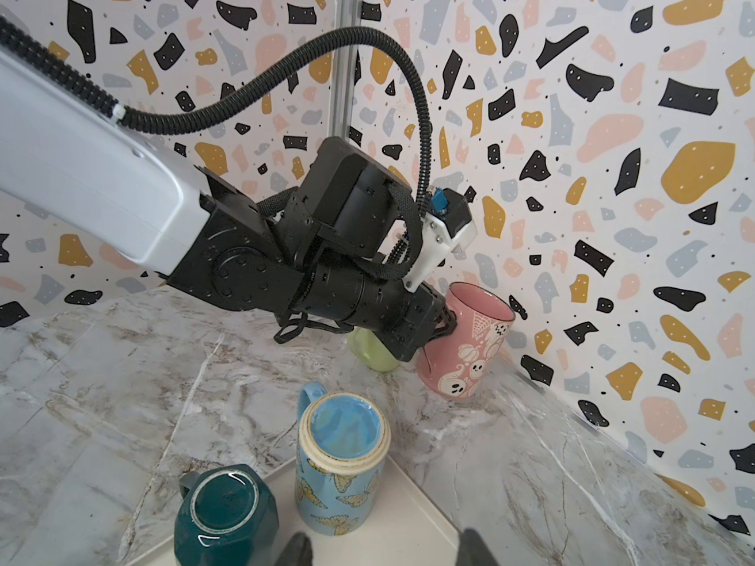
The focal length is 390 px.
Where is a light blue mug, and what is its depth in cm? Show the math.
Location: (342, 423)
Opposite edges: (341, 534), (344, 393)
Apparent size = sqrt((344 - 341)^2 + (534 - 393)^2) = 141 px
True size: about 13.2 cm
Depth = focal length * true size / apparent size = 390 * 13.2 / 141 = 36.5 cm
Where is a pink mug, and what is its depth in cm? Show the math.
Location: (453, 360)
Opposite edges: (437, 392), (488, 290)
Apparent size = sqrt((488 - 437)^2 + (392 - 290)^2) = 114 px
True size: about 13.7 cm
Depth = focal length * true size / apparent size = 390 * 13.7 / 114 = 46.9 cm
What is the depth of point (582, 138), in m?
0.494
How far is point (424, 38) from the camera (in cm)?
60.2
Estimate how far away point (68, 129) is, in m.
0.179
